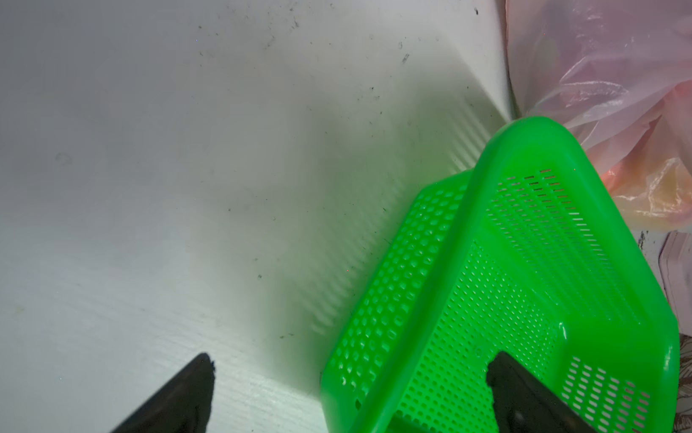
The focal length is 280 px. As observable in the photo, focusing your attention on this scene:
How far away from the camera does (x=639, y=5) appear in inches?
8.56

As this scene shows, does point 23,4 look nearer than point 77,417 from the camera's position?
Yes

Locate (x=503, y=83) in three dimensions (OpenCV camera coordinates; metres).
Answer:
(0.168, -0.133, 0.296)

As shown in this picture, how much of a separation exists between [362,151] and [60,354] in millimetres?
204

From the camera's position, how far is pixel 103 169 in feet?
0.492

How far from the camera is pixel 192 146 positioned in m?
0.167

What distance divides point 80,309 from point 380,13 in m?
0.264

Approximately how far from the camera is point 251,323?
19.1 cm

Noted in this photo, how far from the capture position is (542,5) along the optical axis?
9.41 inches

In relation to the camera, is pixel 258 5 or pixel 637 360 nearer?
pixel 258 5

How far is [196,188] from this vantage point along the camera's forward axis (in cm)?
17.0

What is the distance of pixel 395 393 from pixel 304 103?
0.169 metres

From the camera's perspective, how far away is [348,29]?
0.681 feet

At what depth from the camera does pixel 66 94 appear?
5.55 inches

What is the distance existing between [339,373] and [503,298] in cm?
21.3

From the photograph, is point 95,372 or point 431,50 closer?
point 95,372

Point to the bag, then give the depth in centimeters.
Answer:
(605, 65), 22.9 centimeters

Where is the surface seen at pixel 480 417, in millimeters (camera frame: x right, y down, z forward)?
(140, 193, 302)
